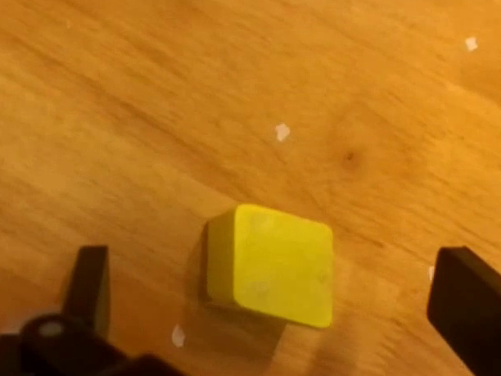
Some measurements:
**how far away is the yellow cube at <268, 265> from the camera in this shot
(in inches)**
Around 7.2 inches.

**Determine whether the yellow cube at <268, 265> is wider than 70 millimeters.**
no

